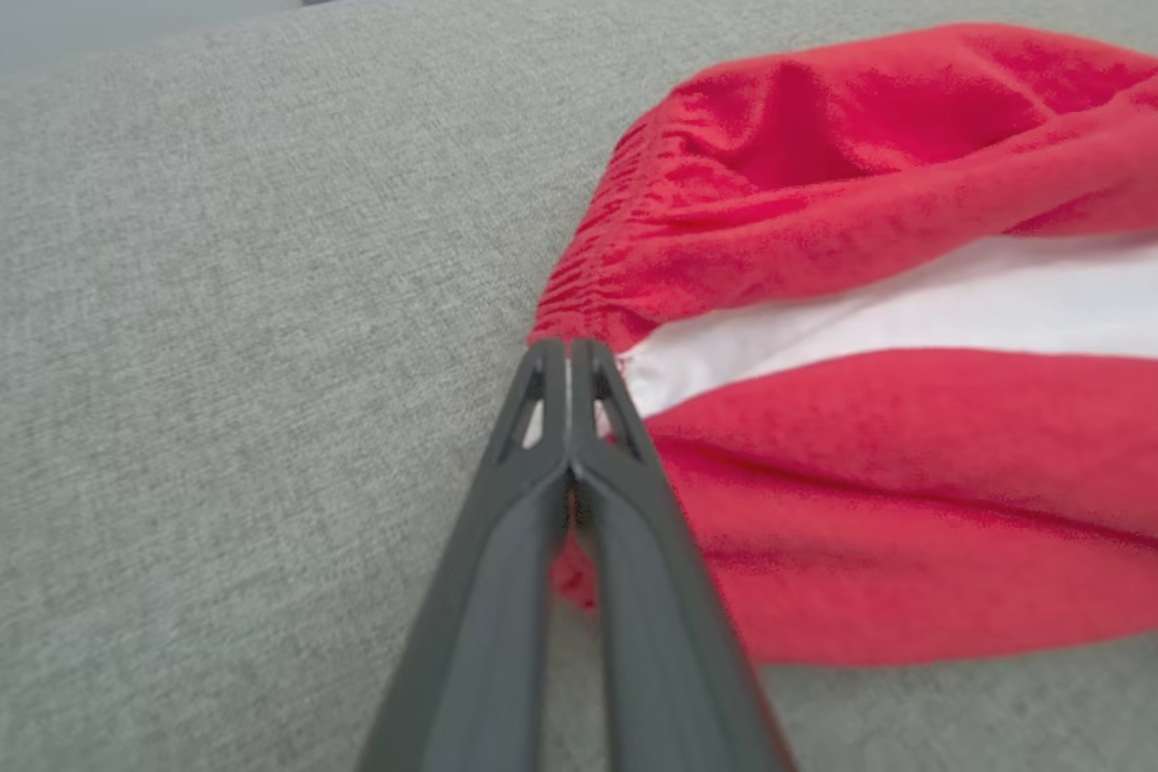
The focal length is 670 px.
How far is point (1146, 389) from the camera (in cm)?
10.7
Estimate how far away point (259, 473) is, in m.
0.121
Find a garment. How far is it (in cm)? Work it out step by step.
Pixel: (1011, 278)
Opposite edges: (984, 24), (1029, 649)
Apparent size = sqrt((1029 - 984)**2 + (649 - 24)**2) = 627 px
Physical size ~ 12.0 cm
Depth = focal length * physical size / apparent size = 670 * 12.0 / 627 = 12.8 cm
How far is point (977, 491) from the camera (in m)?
0.105
